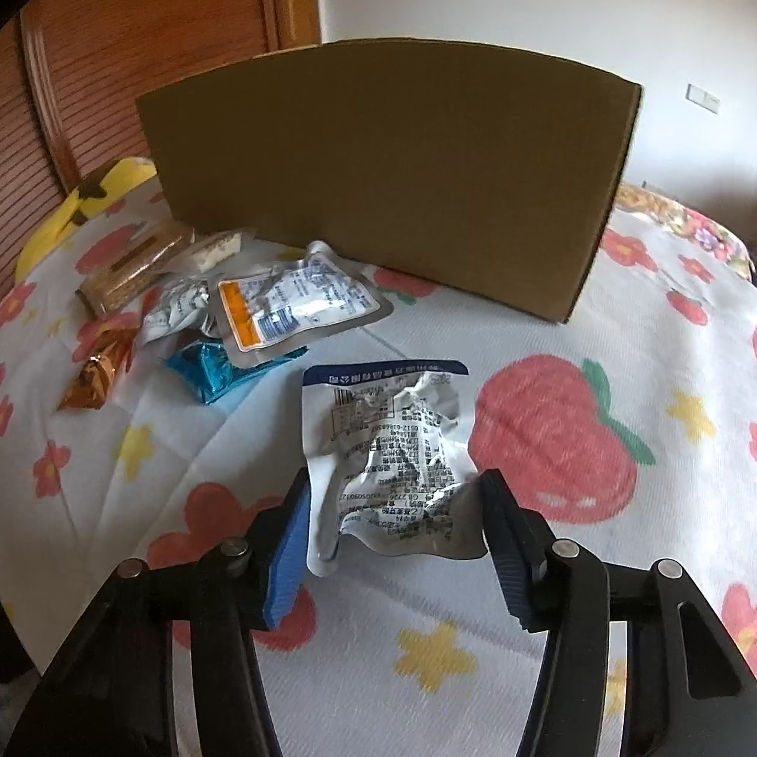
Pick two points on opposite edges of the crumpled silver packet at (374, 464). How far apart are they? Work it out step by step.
Physical span ≈ 5.2 cm
Edges: (308, 472), (468, 454)
Span in the image = √((468 - 308)² + (472 - 454)²) = 161 px
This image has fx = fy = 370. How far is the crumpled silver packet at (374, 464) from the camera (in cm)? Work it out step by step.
Depth = focal length · physical span / span in the image = 370 · 5.2 / 161 = 12.0 cm
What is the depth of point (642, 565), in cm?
10.1
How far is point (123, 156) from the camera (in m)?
0.52
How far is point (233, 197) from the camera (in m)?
0.20
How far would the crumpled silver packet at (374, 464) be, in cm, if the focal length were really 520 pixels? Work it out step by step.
Depth = focal length · physical span / span in the image = 520 · 5.2 / 161 = 16.8 cm
